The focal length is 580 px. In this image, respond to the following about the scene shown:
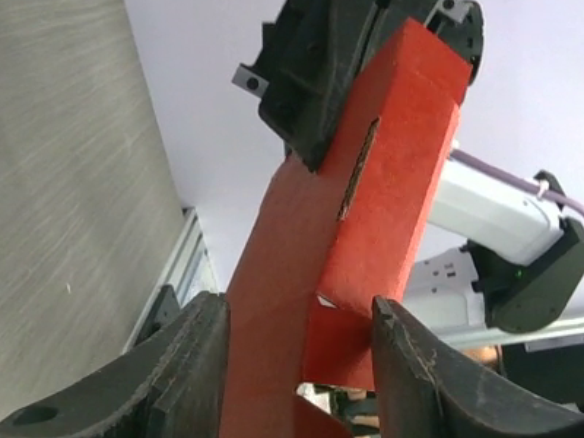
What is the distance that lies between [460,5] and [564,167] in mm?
605

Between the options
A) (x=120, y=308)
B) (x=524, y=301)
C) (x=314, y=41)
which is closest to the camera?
(x=314, y=41)

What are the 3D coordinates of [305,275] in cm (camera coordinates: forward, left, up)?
(16.2, -0.4, -1.6)

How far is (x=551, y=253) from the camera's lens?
0.472 metres

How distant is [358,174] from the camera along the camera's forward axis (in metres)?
0.163

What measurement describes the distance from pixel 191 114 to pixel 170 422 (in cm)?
76.0

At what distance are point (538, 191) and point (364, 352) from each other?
38.2 cm

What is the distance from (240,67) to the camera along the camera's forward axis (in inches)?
11.09

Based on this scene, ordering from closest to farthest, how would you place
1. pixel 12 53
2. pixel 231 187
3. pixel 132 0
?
pixel 12 53
pixel 132 0
pixel 231 187

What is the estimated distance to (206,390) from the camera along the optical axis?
10.8cm

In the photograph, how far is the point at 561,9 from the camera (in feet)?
2.340

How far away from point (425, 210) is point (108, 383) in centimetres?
10.6

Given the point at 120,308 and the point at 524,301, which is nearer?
the point at 524,301

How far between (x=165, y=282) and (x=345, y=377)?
1.877ft

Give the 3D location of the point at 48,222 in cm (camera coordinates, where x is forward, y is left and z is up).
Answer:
(44.7, 18.7, -0.3)

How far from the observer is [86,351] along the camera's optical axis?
46.9 centimetres

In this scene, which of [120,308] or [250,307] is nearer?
[250,307]

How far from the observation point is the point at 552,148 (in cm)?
78.9

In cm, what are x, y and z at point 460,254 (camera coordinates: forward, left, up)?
(54.1, -16.1, -3.4)

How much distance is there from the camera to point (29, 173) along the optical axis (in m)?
0.431

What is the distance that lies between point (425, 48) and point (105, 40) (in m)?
0.538

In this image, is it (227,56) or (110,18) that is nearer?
(110,18)

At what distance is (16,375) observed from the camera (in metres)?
0.372
